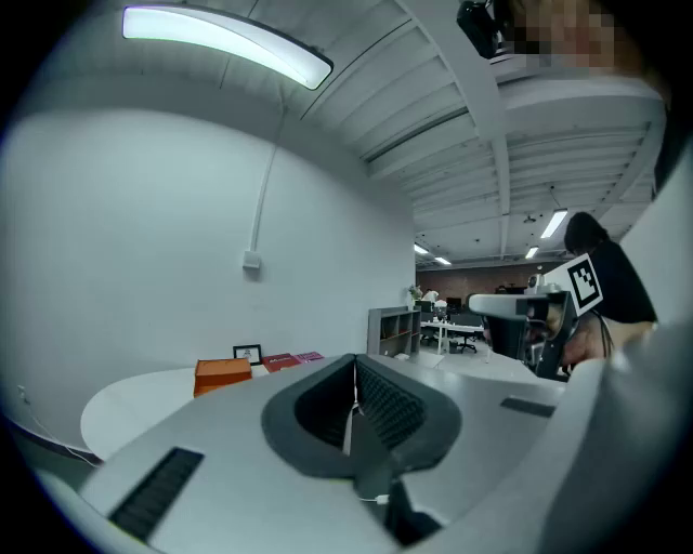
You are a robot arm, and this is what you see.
The surface at (397, 198) and the surface at (365, 369) sit about 226.2 cm from each other.
The Euclidean distance from the surface at (210, 209) to the surface at (439, 185) measures 243.3 cm.
Between the surface at (234, 144) and the surface at (283, 133), the distance is 39.8 cm.
The depth of the surface at (439, 185) minus the depth of the surface at (283, 133) comes out to 90.7 cm.
The surface at (365, 369) appears at a camera distance of 9.3 cm.
